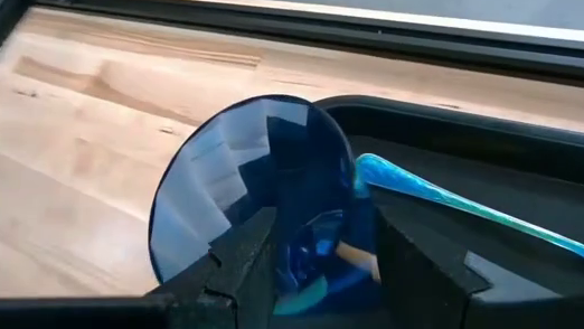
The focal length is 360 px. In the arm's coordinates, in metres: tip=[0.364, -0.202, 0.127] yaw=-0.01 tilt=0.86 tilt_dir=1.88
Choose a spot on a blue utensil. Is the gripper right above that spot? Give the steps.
Blue utensil: at (411, 184)
Going straight down, the gripper lands at: (386, 276)
Error right in the picture ≈ 0.021 m
Error up in the picture ≈ 0.056 m
Picture right, in the arm's axes = (cos(yaw), sin(yaw)) = (cos(-0.01), sin(-0.01)) = (1.000, -0.010)
Picture up, in the arm's axes = (-sin(yaw), cos(yaw)) = (0.010, 1.000)
Move = error right · picture right + error up · picture up = 0.021 · (1.000, -0.010) + 0.056 · (0.010, 1.000) = (0.022, 0.056) m
New position = tip + move = (0.364, -0.202) + (0.022, 0.056) = (0.386, -0.146) m
Length of the move = √(0.022² + 0.056²) = 0.060 m
Lined up (within 0.02 m)? 0.060 ≥ 0.02, so no
